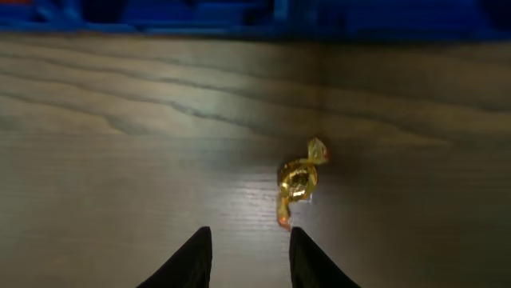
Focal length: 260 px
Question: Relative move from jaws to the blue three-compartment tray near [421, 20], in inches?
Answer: 2.9in to the right, 2.7in up and 2.3in forward

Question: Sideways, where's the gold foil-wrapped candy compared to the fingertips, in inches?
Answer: 0.9in to the right

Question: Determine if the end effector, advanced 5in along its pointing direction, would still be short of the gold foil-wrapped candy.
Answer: no

